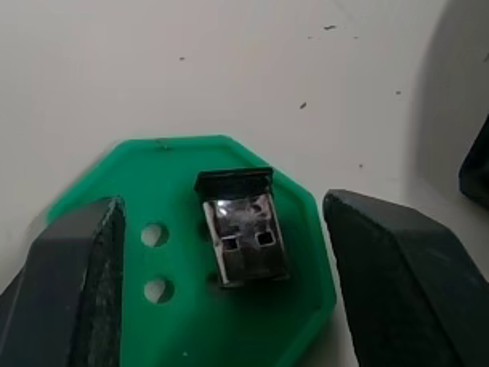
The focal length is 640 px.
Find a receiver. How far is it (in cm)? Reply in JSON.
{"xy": [246, 234], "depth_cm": 10.4}
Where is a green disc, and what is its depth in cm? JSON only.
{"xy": [206, 289], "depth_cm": 10.2}
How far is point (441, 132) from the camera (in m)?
0.122
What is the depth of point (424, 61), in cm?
13.2
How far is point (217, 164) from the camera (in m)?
0.115
